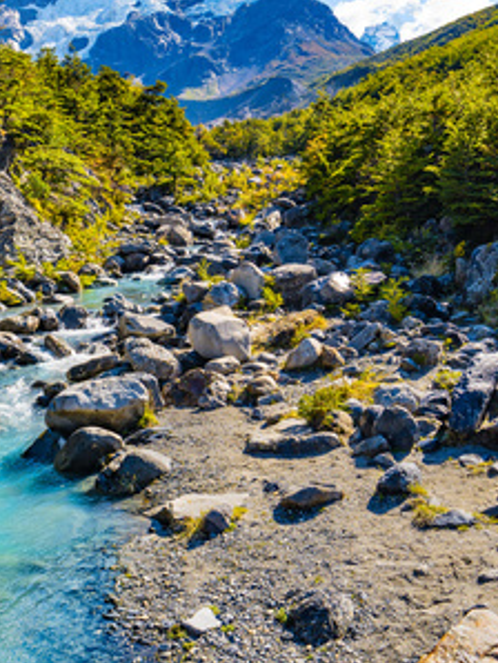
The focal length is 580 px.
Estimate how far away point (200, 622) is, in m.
5.883
